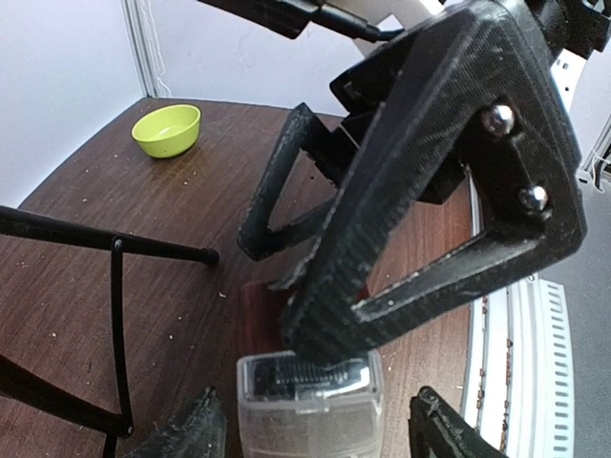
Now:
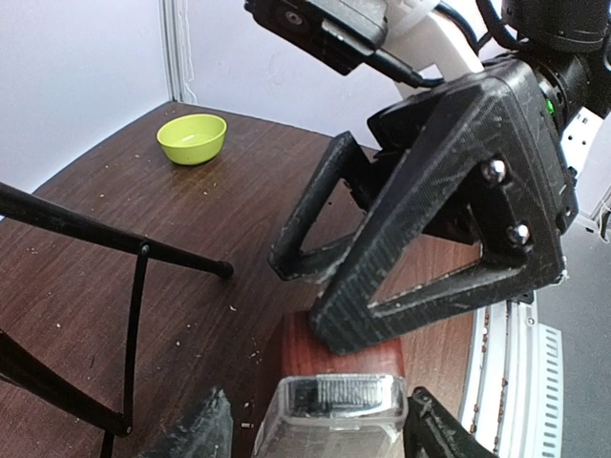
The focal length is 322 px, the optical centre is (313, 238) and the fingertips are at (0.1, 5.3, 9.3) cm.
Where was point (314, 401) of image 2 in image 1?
[273, 382]
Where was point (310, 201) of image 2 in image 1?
[271, 179]
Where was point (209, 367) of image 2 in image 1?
[204, 358]
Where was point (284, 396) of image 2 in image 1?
[241, 379]
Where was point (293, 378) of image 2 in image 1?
[249, 357]
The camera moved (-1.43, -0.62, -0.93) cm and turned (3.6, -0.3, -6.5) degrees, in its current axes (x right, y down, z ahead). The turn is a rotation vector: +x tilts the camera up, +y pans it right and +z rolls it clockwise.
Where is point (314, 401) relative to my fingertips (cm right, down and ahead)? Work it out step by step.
Same point in image 1: (273, 382)
Lens distortion: large, but it has little effect on this depth
Without the rotation = (273, 382) rotated by (-3.6, 0.3, 6.5) degrees = (256, 401)
Disparity in x = 256 - 314 = -58 px
Pixels from centre = 256 - 313 = -57 px
Depth = (focal length · move right - pixels from centre · move ahead) / disparity = (322 · (-1.43) - (-57) · (-0.93)) / (-58) = (-460.46 - 53.01) / (-58) = -513.47 / (-58) = 8.9 cm
Right of the camera ≈ 0.0 cm
Down from the camera ≈ 4.9 cm
Offset = (right, down, depth) - fingertips = (0.0, 4.9, 8.9) - (0.1, 5.3, 9.3) = (-0.1, -0.4, -0.4) cm
Would the fingertips close on that exact spot? yes
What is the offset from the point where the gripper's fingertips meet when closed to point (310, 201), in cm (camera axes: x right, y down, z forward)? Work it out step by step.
Same point in image 1: (271, 179)
Lens distortion: small
Without the rotation = (271, 179) rotated by (-3.6, 0.3, 6.5) degrees = (279, 195)
Disparity in x = 279 - 310 = -31 px
Pixels from centre = 279 - 313 = -34 px
Depth = (focal length · move right - pixels from centre · move ahead) / disparity = (322 · (-1.43) - (-34) · (-0.93)) / (-31) = (-460.46 - 31.62) / (-31) = -492.08 / (-31) = 15.9 cm
Right of the camera = (x - centre x) · depth / focal length = (310 - 313) · 15.9 / 322 = -0.1 cm
Down from the camera = (y - centre y) · depth / focal length = (201 - 238) · 15.9 / 322 = -1.8 cm
Offset = (right, down, depth) - fingertips = (-0.1, -1.8, 15.9) - (0.1, 5.3, 9.3) = (-0.2, -7.1, 6.6) cm
Would the fingertips close on that exact spot? no
